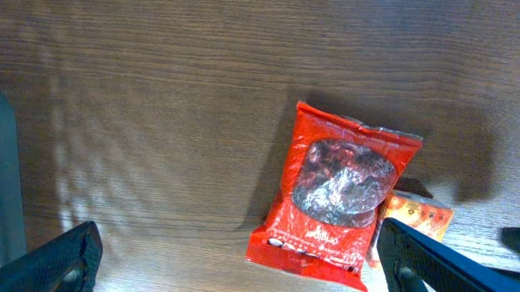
Input: how much left or right till im lined up with the red snack bag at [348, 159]
A. 93mm to the left
B. 93mm to the right
Output: B
Input: How far in front of the end effector tip, along its axis, is the red snack bag?
A. 67mm
B. 32mm
C. 15mm
D. 141mm
Output: D
